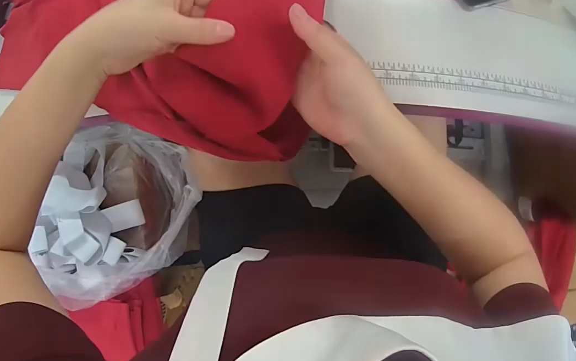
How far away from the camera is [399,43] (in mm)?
305

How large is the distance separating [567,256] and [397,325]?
1.860 feet

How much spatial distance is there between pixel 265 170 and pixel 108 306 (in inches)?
13.00

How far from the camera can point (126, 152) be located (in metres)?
0.50

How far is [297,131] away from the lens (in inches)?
13.33

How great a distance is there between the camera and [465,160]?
100.0 cm

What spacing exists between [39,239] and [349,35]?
50.9 cm

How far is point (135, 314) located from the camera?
0.43 metres

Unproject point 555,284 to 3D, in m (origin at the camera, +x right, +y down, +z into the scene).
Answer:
(0.523, 0.189, 0.482)

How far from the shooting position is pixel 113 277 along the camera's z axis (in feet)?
1.38

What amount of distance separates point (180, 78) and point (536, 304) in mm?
390

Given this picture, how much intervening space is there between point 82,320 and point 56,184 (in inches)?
8.41

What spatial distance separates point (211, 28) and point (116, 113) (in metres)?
0.19

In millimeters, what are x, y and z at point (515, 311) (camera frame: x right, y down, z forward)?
(208, 115, 239)

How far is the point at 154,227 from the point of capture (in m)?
0.53

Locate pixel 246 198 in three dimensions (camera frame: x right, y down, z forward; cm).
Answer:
(-7.0, 3.0, 56.9)

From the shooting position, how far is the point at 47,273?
15.74 inches

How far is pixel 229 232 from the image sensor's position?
0.58 metres
